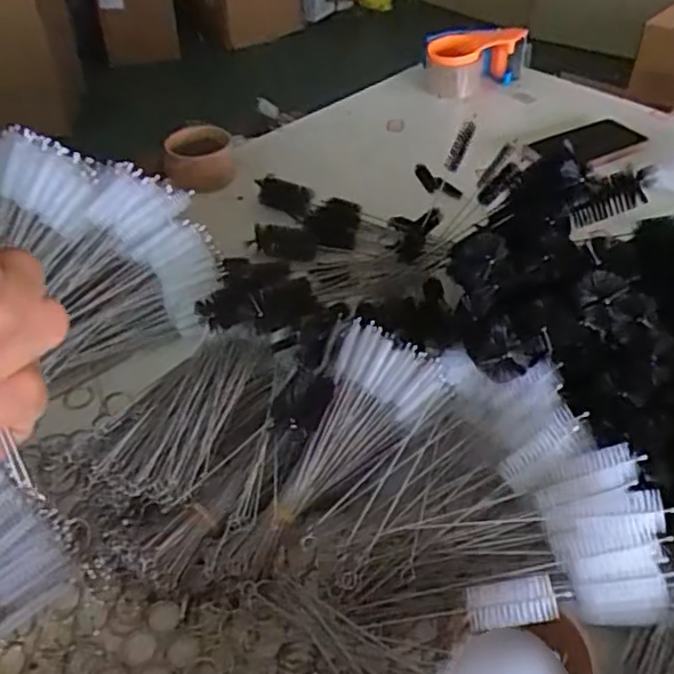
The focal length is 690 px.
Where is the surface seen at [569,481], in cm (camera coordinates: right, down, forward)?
(14.8, 9.2, 44.2)

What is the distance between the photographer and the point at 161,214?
0.623 metres

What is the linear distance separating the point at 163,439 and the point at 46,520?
9.9cm

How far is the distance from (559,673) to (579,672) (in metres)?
0.011

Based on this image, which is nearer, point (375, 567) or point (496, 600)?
point (496, 600)

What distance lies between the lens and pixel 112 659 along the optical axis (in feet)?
1.456

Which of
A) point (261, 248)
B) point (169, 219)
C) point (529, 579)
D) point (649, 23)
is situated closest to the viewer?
point (529, 579)

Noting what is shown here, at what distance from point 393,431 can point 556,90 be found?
0.839 meters

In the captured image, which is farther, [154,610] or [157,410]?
[157,410]

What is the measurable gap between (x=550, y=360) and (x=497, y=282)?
0.217ft

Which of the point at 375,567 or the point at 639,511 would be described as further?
the point at 375,567

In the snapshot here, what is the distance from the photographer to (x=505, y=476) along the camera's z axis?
1.493ft

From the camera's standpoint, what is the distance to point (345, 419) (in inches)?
19.84

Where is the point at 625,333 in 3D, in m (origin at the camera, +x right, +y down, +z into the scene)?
(0.200, -0.003, 0.481)

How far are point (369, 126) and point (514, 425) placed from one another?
0.650 meters

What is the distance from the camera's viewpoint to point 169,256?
2.075 feet

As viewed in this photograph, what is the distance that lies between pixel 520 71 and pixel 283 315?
31.27 inches

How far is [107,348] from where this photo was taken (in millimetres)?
637

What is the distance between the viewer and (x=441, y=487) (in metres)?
0.477

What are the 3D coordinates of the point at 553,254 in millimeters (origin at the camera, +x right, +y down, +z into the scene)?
(150, -57, 478)

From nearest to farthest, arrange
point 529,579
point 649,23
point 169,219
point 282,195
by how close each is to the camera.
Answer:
point 529,579 < point 169,219 < point 282,195 < point 649,23

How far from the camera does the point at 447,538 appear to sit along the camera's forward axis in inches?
17.84

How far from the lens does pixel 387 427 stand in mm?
503
